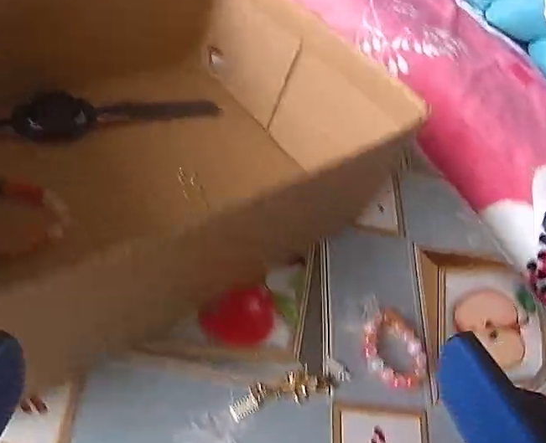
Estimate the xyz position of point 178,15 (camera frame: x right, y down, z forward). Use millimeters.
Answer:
(-77, -171, 399)

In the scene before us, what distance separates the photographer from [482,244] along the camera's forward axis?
0.41 m

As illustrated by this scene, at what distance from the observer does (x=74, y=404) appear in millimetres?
237

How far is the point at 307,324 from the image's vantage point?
0.32m

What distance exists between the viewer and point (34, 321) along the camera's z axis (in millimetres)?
170

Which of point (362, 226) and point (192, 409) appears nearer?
point (192, 409)

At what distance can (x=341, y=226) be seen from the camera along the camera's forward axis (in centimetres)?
36.9

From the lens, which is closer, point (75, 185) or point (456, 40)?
point (75, 185)

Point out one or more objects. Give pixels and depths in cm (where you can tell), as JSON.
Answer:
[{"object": "round table", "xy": [192, 440], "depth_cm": 24.9}, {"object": "black watch", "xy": [58, 117], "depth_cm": 33.5}, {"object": "gold chain", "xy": [292, 388]}, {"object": "pink bead bracelet", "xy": [395, 347]}, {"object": "cardboard box", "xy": [335, 138], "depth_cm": 37.6}, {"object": "pink quilt", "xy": [477, 71], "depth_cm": 59.3}]

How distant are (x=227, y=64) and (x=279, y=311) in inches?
8.90

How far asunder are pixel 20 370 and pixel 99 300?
89 mm

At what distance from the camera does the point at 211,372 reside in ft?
0.91

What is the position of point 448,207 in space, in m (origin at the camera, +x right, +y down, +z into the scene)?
(0.153, -0.011, 0.432)

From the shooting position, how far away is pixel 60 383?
0.783 ft

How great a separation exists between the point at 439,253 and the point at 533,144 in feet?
0.75

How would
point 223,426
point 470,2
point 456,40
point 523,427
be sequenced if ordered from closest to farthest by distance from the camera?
1. point 523,427
2. point 223,426
3. point 456,40
4. point 470,2

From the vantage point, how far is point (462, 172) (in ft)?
1.65

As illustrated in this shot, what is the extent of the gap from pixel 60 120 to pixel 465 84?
0.44m
